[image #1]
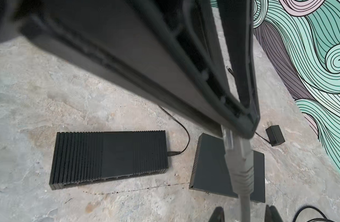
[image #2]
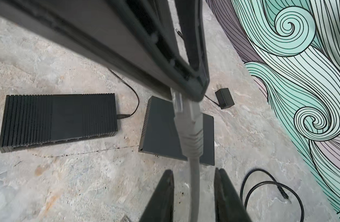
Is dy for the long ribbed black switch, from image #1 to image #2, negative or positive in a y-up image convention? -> Positive
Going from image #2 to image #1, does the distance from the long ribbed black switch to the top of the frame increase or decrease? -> Increase
